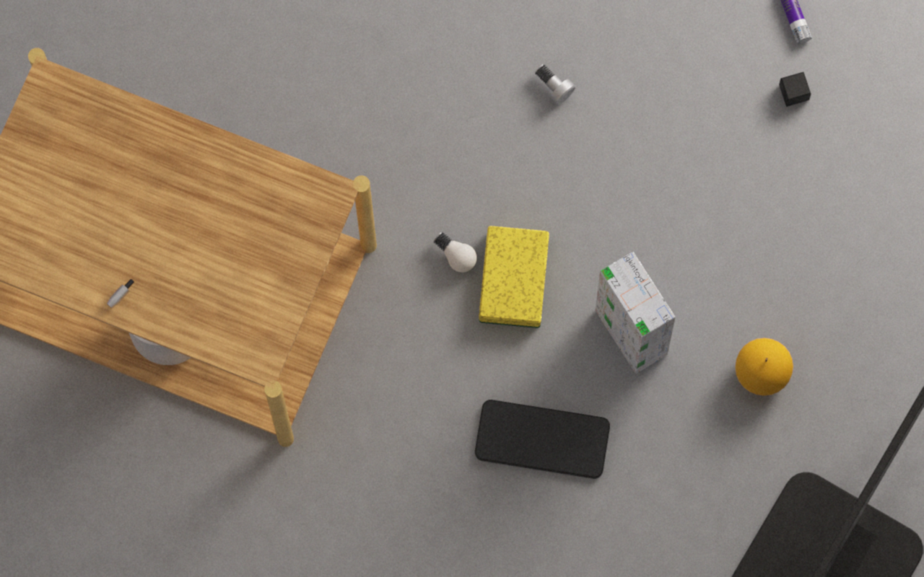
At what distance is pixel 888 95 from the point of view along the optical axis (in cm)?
426.7

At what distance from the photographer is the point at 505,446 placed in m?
4.164

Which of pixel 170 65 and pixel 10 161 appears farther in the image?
pixel 170 65

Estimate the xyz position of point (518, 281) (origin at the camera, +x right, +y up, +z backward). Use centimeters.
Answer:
(6.3, 0.8, -418.9)

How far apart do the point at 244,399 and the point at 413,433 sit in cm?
19.2

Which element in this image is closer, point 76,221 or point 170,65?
point 76,221

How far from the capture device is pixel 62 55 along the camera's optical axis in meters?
4.285

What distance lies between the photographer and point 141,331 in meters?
3.938

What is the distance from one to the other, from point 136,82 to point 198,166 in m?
0.328

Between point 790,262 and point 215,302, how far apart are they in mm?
689

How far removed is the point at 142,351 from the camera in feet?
13.649

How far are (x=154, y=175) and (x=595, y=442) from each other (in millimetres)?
588

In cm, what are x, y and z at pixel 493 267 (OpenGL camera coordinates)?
(3.5, 2.3, -419.3)

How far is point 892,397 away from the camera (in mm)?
4183

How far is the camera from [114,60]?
428.3 cm

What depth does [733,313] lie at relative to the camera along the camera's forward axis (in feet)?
13.803
